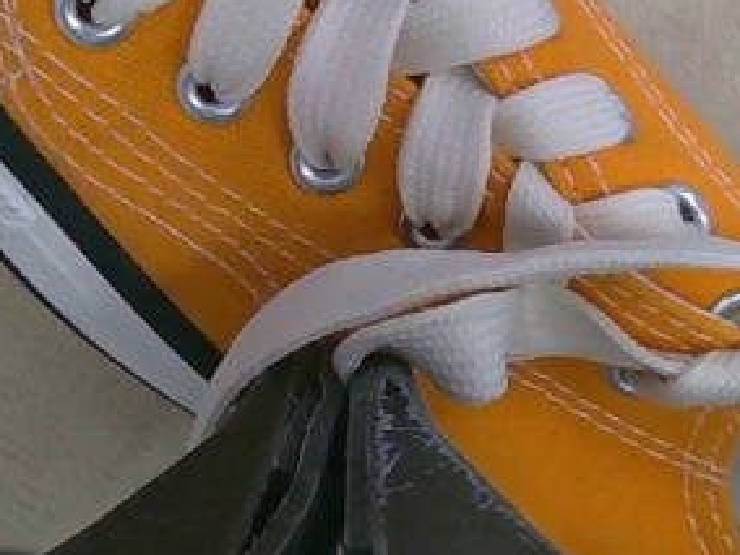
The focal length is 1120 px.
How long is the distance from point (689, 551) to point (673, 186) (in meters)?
0.051

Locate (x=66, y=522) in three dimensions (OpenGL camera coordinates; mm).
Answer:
(-44, -35, -169)

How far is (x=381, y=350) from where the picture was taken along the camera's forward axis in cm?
13.4

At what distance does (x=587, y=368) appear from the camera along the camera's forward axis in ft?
0.473

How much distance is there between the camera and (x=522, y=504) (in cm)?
14.9

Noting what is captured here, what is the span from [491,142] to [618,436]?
44mm

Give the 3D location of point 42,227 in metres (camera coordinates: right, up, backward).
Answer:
(-0.041, 0.006, -0.141)

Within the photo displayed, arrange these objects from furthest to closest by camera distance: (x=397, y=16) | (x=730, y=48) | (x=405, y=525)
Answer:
(x=730, y=48) > (x=397, y=16) > (x=405, y=525)

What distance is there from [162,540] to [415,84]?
7.3 cm

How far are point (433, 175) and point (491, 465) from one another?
3.9cm

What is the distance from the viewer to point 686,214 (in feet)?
0.469

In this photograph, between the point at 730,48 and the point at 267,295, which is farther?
the point at 730,48

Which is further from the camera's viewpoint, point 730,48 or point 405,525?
point 730,48

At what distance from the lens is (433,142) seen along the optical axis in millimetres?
137

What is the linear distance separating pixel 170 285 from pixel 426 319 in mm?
34

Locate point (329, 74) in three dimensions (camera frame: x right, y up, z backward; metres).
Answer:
(-0.005, 0.025, -0.134)

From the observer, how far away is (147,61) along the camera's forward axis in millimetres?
133

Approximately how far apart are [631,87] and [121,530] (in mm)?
92

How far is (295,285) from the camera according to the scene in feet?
0.450

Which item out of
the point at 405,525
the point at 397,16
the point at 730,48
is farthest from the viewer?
the point at 730,48

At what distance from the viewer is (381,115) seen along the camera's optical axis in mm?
138

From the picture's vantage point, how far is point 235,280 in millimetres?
144

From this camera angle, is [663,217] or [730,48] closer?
[663,217]
